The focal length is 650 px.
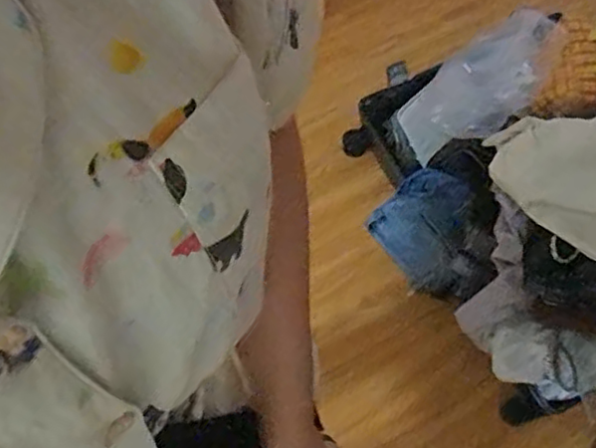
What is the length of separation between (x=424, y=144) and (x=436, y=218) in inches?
9.58

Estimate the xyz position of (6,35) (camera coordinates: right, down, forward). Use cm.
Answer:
(-8.0, -5.1, 19.1)

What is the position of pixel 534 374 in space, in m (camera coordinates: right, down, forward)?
(0.458, 0.292, 1.197)

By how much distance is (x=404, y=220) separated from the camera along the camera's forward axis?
1.358 m

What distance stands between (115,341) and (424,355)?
1215 millimetres

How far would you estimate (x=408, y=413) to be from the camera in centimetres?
137.5

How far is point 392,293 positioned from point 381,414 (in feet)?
0.889

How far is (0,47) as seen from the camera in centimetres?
19.0

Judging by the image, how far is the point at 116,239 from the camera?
0.803 feet

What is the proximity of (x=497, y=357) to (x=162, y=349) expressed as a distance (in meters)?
1.072

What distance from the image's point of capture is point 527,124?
123.2 centimetres

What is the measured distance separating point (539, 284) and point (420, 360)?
32.4 cm

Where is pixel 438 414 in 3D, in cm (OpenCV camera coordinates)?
(30.7, 41.6, 135.6)

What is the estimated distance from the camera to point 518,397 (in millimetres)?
1301

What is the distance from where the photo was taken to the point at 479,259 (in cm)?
128.6

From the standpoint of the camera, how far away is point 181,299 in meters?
0.285

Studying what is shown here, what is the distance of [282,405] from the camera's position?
465mm
